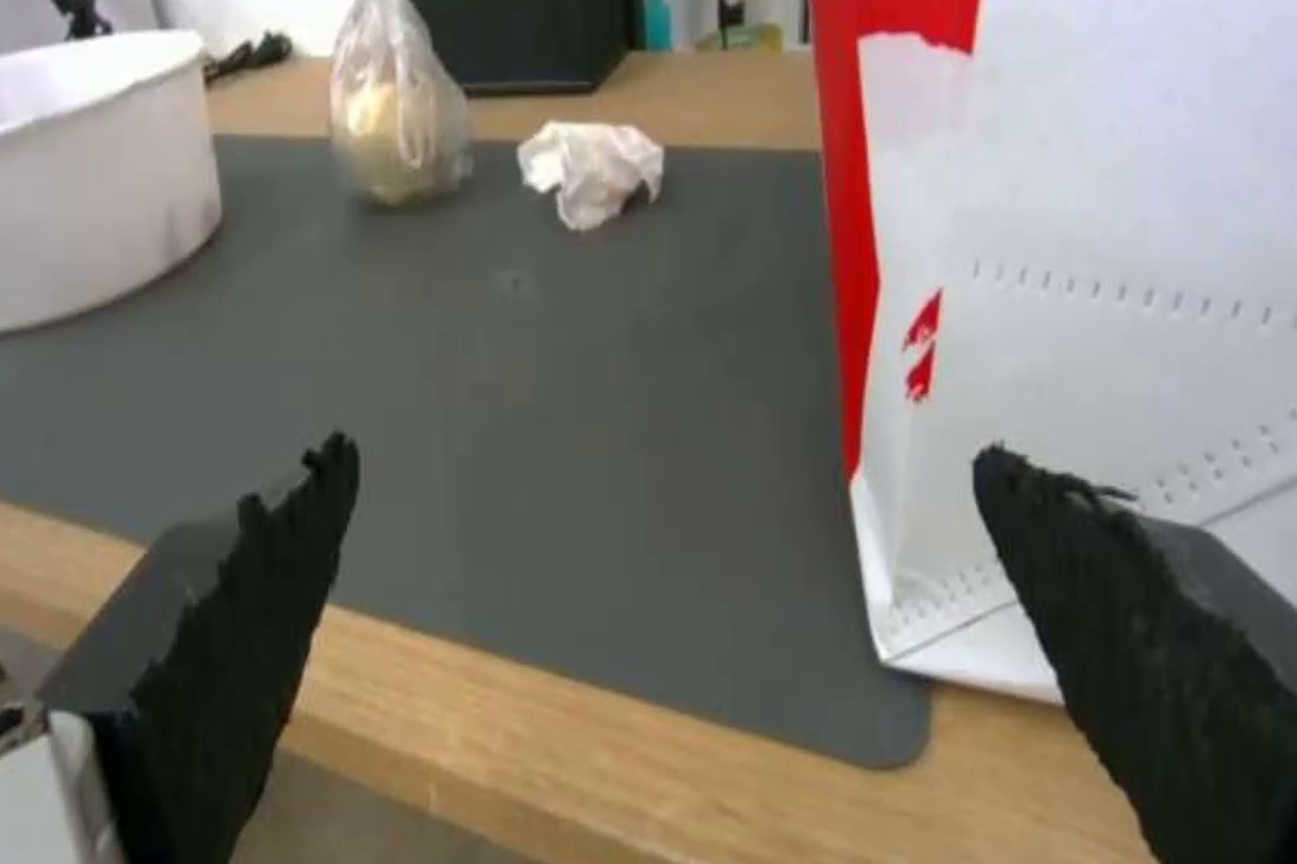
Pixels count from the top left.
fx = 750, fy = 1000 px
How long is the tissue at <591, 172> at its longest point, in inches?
3.6 inches
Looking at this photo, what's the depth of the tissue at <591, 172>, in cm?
46.7 centimeters
